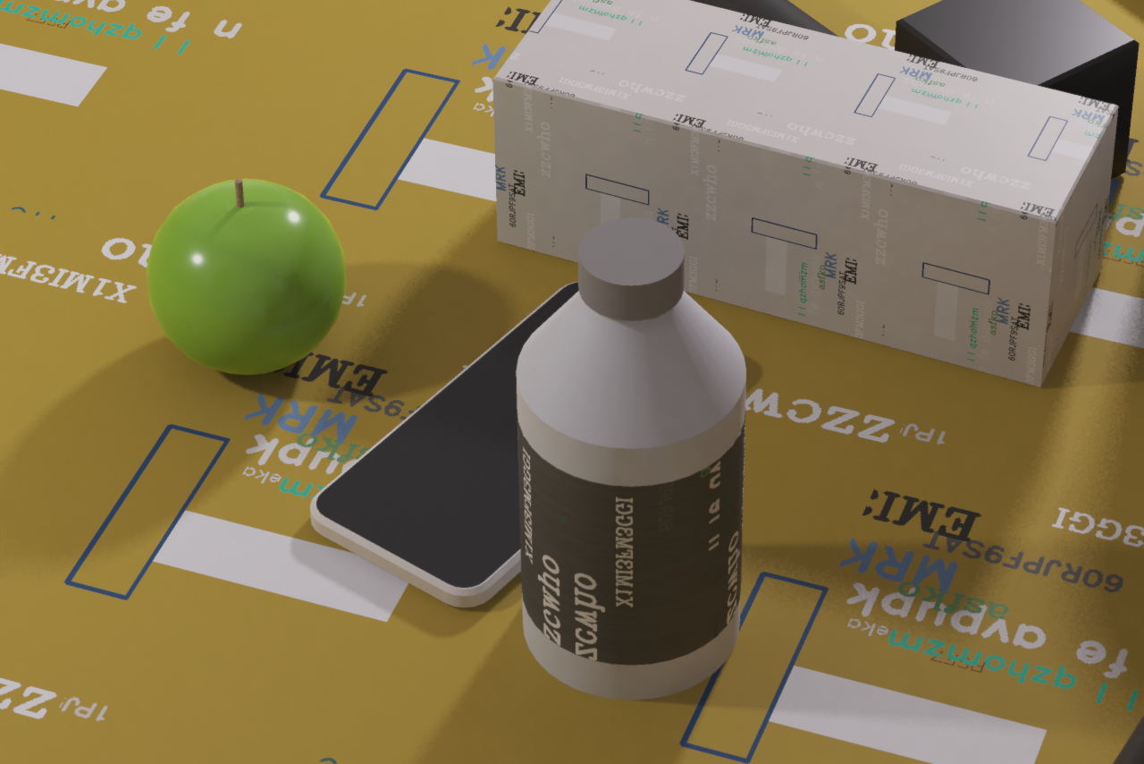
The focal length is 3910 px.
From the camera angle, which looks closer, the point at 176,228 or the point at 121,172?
the point at 176,228

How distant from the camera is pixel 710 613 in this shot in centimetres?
116.3

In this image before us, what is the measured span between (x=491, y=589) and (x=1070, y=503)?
18.7 centimetres

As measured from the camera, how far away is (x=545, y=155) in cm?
130.0

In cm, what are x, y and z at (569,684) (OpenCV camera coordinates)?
(-0.1, 9.1, 117.8)

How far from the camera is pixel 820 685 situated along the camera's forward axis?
3.862 ft

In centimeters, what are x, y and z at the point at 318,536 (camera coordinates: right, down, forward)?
(-8.0, 4.8, 122.8)

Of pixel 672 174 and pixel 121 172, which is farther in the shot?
pixel 121 172

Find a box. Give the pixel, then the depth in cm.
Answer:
[812, 174], 125.8 cm

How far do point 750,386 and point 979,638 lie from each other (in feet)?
0.438

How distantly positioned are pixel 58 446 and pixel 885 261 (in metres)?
0.274

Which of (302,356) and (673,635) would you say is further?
(302,356)

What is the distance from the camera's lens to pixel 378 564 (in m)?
1.215

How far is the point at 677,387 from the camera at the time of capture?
1106 mm

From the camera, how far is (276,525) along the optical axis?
4.041 feet

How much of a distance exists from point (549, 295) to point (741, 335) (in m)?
0.067

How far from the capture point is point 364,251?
1.332 meters

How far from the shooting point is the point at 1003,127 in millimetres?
1265
